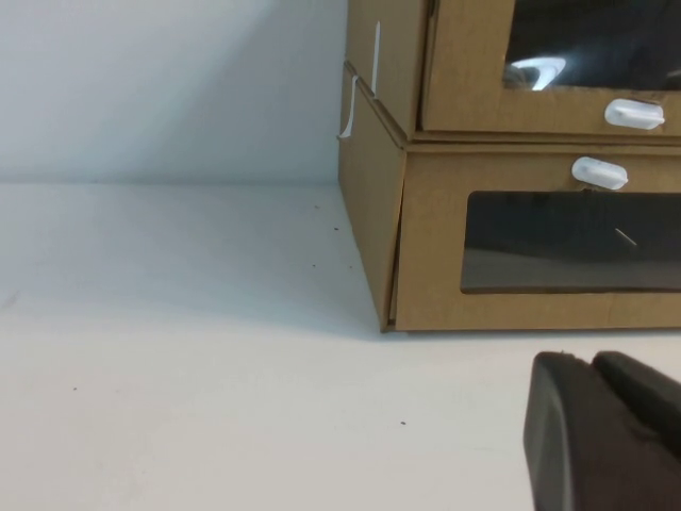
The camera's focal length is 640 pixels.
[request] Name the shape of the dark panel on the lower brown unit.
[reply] A wide rectangle
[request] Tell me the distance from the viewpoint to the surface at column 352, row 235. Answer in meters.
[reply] 0.616 meters.
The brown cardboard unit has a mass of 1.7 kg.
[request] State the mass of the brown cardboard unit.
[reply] 1.7 kg
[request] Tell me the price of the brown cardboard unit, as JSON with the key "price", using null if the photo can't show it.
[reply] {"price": null}
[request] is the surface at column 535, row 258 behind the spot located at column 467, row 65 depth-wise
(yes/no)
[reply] Yes.
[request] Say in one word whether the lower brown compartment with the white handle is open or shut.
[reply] Shut
